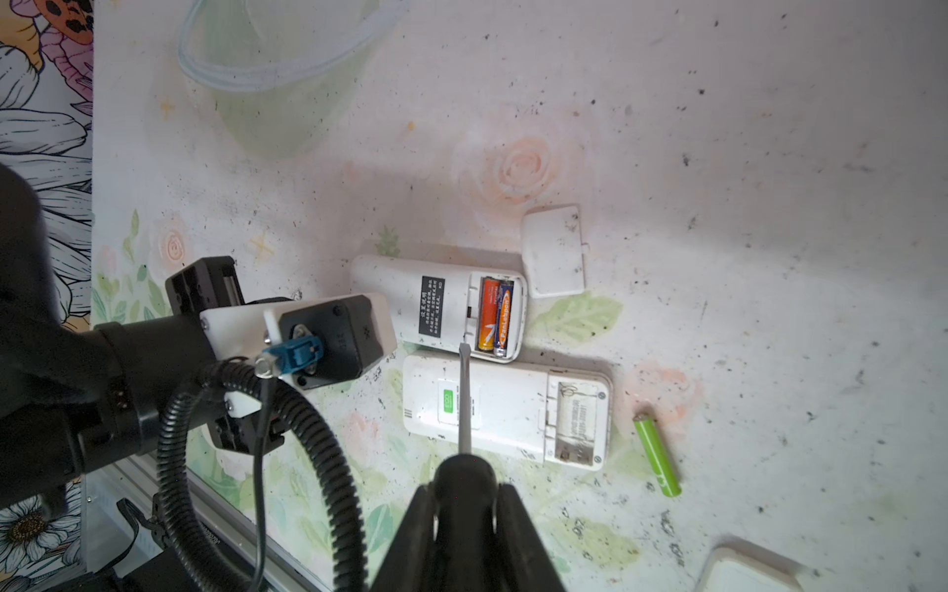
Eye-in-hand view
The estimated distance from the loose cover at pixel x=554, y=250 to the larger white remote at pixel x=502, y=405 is 96 mm.
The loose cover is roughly 38 mm across.
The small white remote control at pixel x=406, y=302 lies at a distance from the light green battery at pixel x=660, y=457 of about 177 mm.
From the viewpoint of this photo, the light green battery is 186 mm away.
